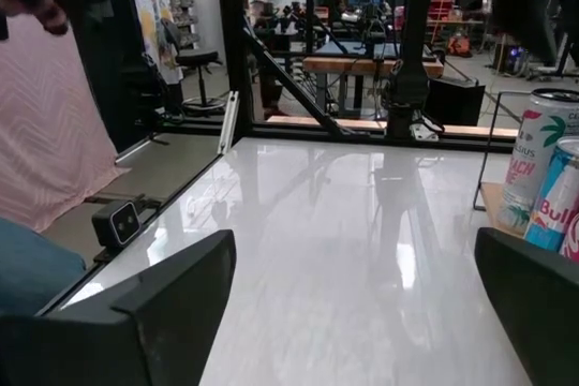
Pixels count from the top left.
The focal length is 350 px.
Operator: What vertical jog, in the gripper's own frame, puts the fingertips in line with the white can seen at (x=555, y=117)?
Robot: up 0.5 centimeters
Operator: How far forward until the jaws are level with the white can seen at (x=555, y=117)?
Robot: ~26.0 centimeters
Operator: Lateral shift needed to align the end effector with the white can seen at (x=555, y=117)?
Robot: right 22.6 centimeters
